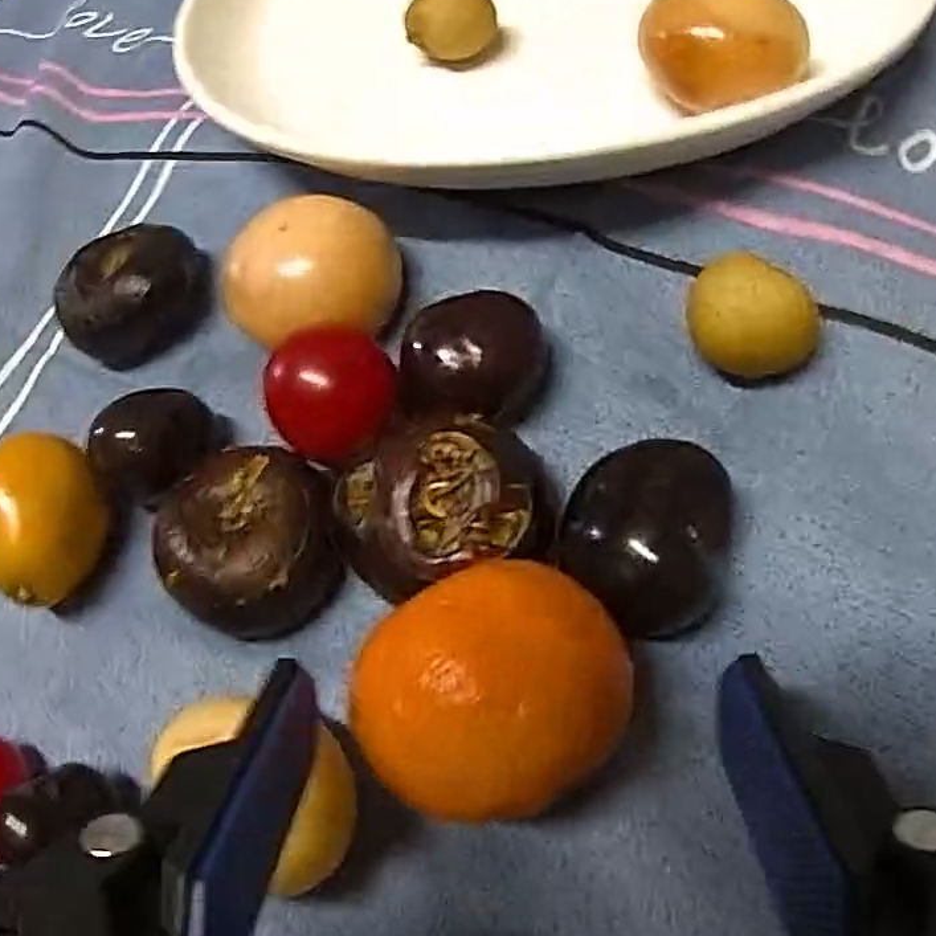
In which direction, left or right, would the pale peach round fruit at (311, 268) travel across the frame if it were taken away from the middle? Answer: left
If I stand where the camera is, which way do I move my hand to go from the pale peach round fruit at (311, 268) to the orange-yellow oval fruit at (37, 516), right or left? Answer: left
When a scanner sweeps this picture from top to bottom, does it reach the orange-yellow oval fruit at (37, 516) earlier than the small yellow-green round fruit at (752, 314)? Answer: no
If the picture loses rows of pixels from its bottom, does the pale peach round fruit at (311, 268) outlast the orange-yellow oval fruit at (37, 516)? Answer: yes
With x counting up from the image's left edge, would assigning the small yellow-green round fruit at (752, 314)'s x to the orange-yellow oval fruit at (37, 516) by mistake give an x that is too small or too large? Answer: too large
